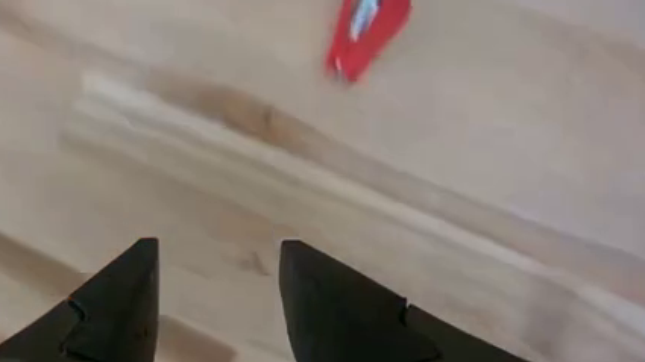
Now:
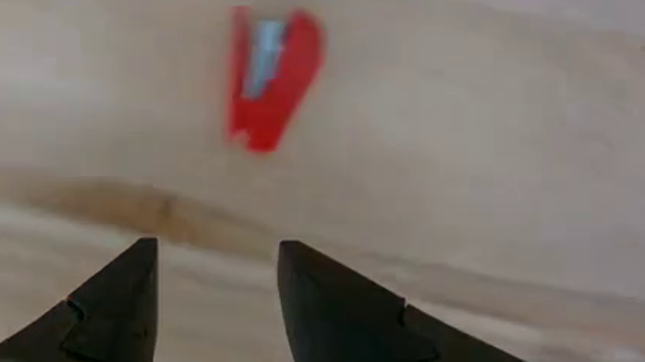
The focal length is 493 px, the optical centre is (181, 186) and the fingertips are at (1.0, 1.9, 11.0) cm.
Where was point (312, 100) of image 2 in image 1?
[393, 49]
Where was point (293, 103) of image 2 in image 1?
[378, 49]
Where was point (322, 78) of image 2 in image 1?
[403, 34]
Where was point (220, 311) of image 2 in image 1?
[292, 204]
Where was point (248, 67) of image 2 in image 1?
[353, 16]
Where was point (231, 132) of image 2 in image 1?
[328, 65]
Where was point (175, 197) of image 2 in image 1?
[274, 108]
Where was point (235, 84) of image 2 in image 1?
[340, 28]
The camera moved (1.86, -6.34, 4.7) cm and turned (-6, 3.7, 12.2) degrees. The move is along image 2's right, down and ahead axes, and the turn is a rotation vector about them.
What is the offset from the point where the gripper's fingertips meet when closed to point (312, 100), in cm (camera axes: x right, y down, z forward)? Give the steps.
Same point in image 1: (393, 49)
Lens distortion: small
Corrected for the turn = (393, 49) rotated by (6, -3.7, -12.2) degrees = (325, -44)
Shift in y = -44 - 100 = -144 px
Pixels from centre = -44 - 186 = -230 px
Depth = (focal length * move down - pixels from centre * move ahead) / shift = (493 * (-6.34) - (-230) * 4.7) / (-144) = (-3125.62 - (-1081)) / (-144) = -2044.62 / (-144) = 14.2 cm
Right of the camera = (x - centre x) * depth / focal length = (312 - 181) * 14.2 / 493 = 3.8 cm
Down from the camera = (y - centre y) * depth / focal length = (100 - 186) * 14.2 / 493 = -2.5 cm
Offset = (right, down, depth) - fingertips = (3.8, -2.5, 14.2) - (1.0, 1.9, 11.0) = (2.8, -4.4, 3.2) cm
If I closed now, would that point be between the fingertips? no
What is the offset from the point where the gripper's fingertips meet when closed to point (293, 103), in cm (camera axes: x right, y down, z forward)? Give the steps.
Same point in image 1: (378, 49)
Lens distortion: small
Corrected for the turn = (378, 49) rotated by (6, -3.7, -12.2) degrees = (310, -41)
Shift in y = -41 - 103 = -144 px
Pixels from centre = -41 - 186 = -227 px
Depth = (focal length * move down - pixels from centre * move ahead) / shift = (493 * (-6.34) - (-227) * 4.7) / (-144) = (-3125.62 - (-1066.9)) / (-144) = -2058.72 / (-144) = 14.3 cm
Right of the camera = (x - centre x) * depth / focal length = (293 - 181) * 14.3 / 493 = 3.2 cm
Down from the camera = (y - centre y) * depth / focal length = (103 - 186) * 14.3 / 493 = -2.4 cm
Offset = (right, down, depth) - fingertips = (3.2, -2.4, 14.3) - (1.0, 1.9, 11.0) = (2.2, -4.3, 3.3) cm
If I closed now, would that point be between the fingertips? no
